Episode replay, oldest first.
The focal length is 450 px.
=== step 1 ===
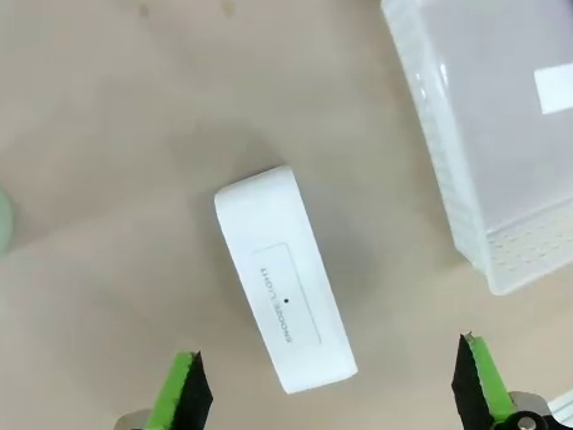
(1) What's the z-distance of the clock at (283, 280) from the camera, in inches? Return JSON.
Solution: {"answer_in": 9.9}
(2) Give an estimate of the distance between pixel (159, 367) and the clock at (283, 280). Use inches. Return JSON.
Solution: {"answer_in": 5.9}
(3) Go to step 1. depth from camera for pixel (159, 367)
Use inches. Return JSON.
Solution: {"answer_in": 13.0}
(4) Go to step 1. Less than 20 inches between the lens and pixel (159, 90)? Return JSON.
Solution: {"answer": true}
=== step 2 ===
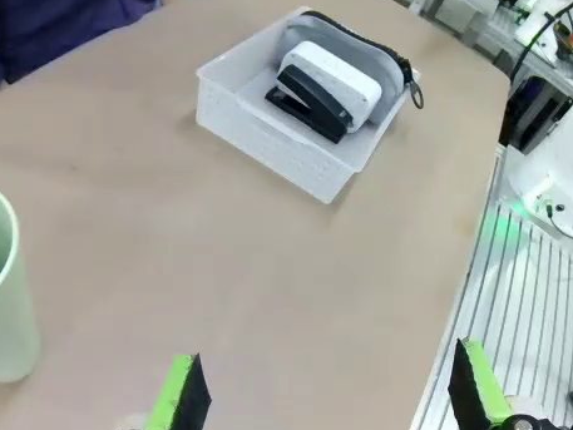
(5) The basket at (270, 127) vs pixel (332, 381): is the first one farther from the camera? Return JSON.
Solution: {"answer": true}
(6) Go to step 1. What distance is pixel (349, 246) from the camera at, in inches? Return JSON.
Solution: {"answer_in": 12.8}
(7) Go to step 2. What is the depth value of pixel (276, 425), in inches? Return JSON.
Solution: {"answer_in": 14.1}
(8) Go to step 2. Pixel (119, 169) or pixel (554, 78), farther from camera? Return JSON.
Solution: {"answer": "pixel (554, 78)"}
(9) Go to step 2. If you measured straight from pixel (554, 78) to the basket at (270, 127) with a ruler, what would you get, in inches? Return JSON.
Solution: {"answer_in": 70.0}
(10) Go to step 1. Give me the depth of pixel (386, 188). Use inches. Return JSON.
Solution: {"answer_in": 12.6}
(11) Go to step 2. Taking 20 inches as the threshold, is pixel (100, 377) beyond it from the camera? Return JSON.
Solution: {"answer": false}
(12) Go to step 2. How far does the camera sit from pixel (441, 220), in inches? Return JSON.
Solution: {"answer_in": 23.0}
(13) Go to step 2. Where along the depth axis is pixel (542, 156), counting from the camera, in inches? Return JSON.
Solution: {"answer_in": 34.5}
